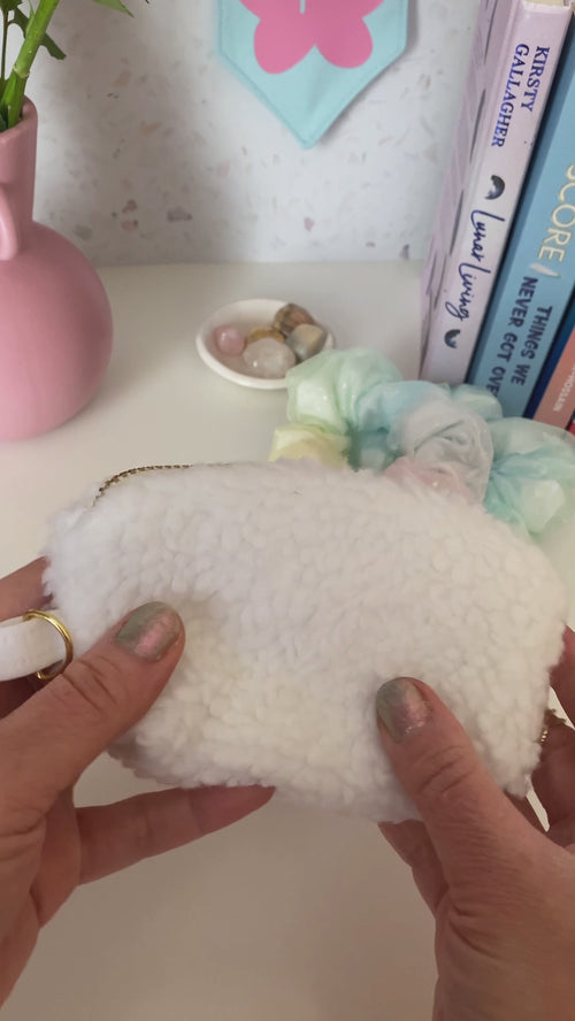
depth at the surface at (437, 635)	0.35 m
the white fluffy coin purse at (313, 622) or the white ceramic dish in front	The white fluffy coin purse
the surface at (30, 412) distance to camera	0.49 m
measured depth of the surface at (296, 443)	0.49 m
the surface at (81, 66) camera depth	0.51 m
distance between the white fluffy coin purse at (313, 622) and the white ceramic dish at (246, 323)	0.28 m
